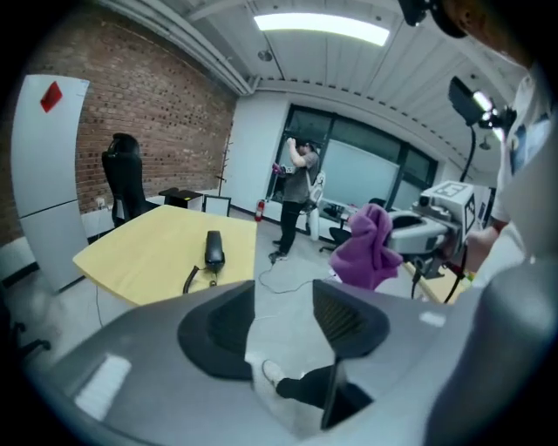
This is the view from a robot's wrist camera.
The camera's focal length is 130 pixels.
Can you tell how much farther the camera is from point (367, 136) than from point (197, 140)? About 0.33 m
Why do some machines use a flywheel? A flywheel stores rotational energy and helps keep a machine's speed steady.
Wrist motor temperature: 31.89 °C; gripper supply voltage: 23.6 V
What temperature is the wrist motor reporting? The wrist motor is reporting 31.89 °C.
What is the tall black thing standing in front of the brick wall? An office chair
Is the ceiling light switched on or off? The ceiling light is switched on.
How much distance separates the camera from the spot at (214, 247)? About 0.35 m
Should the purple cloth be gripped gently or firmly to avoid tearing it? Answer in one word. Gently
